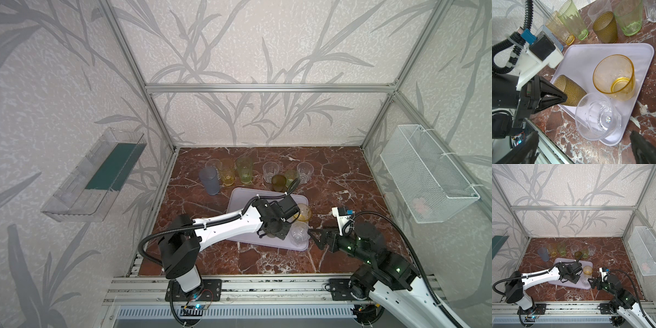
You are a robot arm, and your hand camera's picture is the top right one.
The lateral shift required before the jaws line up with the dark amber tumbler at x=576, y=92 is 0.9 inches to the left.
